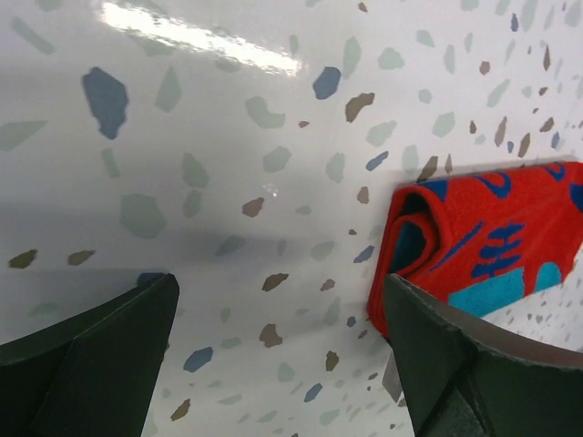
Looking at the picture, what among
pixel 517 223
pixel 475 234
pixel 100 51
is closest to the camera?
pixel 100 51

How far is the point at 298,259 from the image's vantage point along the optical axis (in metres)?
0.186

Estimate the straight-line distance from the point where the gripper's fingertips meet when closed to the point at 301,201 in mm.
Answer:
43

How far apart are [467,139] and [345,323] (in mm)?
143

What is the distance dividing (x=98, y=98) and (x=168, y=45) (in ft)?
0.095

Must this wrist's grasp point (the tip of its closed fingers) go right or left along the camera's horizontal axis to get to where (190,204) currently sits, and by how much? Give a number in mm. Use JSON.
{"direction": "left", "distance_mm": 35}

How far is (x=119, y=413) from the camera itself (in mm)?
99

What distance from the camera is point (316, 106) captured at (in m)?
0.157

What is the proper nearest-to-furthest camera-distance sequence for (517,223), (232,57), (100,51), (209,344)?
(100,51) < (232,57) < (209,344) < (517,223)

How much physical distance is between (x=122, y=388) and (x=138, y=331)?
16 mm

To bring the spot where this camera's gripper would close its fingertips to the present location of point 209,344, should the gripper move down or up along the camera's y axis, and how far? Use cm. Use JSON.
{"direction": "down", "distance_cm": 3.7}

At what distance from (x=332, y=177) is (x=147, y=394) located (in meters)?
0.121

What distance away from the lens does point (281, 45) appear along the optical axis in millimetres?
138

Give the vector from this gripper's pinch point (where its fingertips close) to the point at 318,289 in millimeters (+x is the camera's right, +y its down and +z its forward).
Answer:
(20, 15, 55)

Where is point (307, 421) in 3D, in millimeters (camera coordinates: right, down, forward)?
(7, 141, 249)

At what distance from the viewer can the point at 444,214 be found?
19.5cm

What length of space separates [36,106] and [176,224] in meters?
0.060

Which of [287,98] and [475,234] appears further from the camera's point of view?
[475,234]

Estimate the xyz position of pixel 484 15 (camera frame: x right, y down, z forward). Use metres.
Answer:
(0.103, -0.113, 0.194)

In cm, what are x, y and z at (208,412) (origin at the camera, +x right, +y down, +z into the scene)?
(-4.9, 10.5, 19.3)

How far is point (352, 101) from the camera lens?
6.58 inches

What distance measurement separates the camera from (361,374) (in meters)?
0.264

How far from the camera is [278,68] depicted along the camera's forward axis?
0.465 ft

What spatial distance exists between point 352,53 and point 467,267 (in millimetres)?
172

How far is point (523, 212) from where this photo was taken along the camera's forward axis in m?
0.267

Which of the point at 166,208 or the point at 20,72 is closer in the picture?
the point at 20,72

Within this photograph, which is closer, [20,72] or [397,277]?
[20,72]
